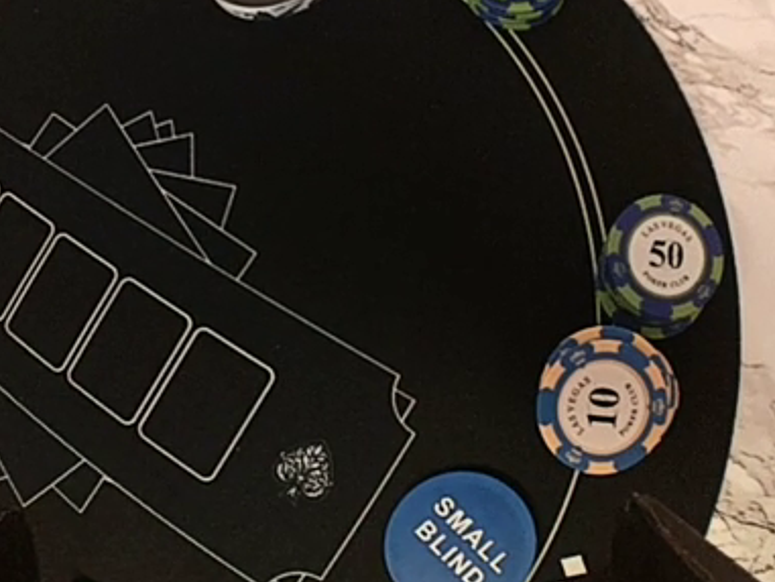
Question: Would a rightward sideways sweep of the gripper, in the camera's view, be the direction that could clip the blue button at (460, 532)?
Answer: Yes.

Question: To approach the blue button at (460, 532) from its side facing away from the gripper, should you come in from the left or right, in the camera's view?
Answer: Right.

